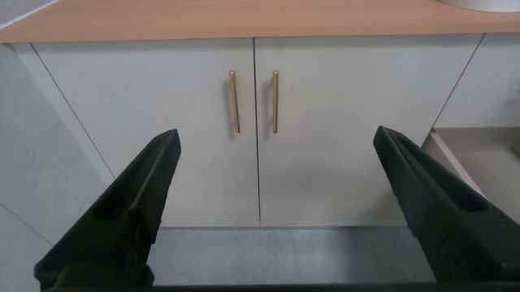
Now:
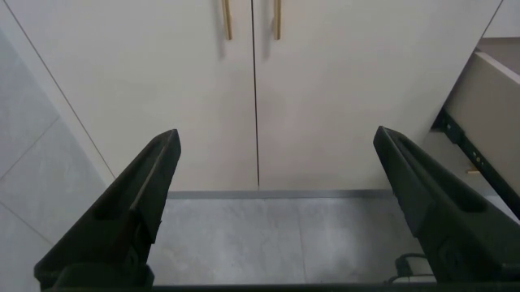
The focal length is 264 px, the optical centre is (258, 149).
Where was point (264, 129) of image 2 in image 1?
[264, 184]
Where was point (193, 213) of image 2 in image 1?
[204, 242]
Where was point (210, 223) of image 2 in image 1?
[218, 252]
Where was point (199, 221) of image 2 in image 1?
[209, 250]
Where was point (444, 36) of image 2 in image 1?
[405, 126]
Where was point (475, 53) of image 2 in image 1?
[431, 134]
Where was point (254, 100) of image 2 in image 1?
[257, 166]
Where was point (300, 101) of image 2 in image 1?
[293, 166]
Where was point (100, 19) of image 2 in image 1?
[139, 117]
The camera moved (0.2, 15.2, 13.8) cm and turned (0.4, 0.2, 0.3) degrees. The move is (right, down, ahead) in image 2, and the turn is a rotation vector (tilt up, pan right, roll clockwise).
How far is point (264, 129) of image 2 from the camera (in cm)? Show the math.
In image 1: (264, 184)
Lens distortion: small
With the camera's turn undone = (264, 184) rotated by (-0.4, -0.2, -0.3) degrees = (263, 186)
Disparity in y = 186 - 129 = 57 px
Pixels from centre = 186 - 149 = 37 px
Depth = (focal length * move down - pixels from centre * move ahead) / disparity = (264 * 15.2 - 37 * 13.8) / 57 = (4012.8 - 510.6) / 57 = 3502.2 / 57 = 61.4 cm
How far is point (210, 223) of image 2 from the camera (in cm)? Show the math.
In image 1: (218, 252)
Lens distortion: small
With the camera's turn undone = (218, 252) rotated by (-0.4, -0.2, -0.3) degrees = (217, 254)
Disparity in y = 254 - 223 = 31 px
Pixels from centre = 254 - 149 = 105 px
Depth = (focal length * move down - pixels from centre * move ahead) / disparity = (264 * 15.2 - 105 * 13.8) / 31 = (4012.8 - 1449) / 31 = 2563.8 / 31 = 82.7 cm
